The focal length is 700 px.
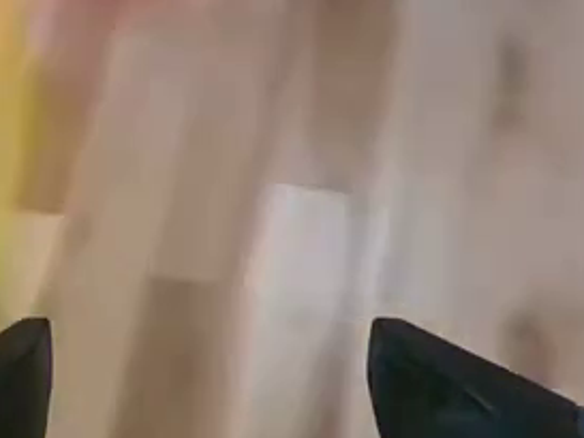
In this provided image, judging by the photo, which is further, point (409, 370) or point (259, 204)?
point (259, 204)

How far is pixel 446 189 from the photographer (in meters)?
0.307

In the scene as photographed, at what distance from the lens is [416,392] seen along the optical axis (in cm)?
9.5

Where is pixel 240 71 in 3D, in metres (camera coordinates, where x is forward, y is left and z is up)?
(0.326, 0.025, 0.069)

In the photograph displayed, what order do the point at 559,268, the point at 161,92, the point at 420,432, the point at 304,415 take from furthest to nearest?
the point at 161,92 > the point at 559,268 > the point at 304,415 > the point at 420,432

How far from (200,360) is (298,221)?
0.072m

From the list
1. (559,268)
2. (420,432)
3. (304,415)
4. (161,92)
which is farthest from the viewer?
(161,92)

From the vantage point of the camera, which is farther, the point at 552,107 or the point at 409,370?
the point at 552,107

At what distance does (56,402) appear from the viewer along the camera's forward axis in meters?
0.268

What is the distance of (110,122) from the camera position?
31.4 cm

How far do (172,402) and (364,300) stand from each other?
3.44 inches

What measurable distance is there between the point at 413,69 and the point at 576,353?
0.447 ft

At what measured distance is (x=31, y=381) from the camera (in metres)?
0.086

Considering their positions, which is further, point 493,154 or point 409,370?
point 493,154

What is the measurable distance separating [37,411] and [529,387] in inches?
2.45

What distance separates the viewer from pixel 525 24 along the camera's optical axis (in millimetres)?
338

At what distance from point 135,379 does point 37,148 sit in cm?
11.8

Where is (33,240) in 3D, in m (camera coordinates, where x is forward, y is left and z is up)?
(0.292, 0.114, -0.009)

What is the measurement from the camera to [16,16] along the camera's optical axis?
10.86 inches

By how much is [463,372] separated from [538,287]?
217 millimetres

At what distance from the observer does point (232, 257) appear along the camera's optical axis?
0.962ft

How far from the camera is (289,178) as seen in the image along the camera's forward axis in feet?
1.008

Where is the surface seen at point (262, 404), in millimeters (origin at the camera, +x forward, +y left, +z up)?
(272, 12, -73)
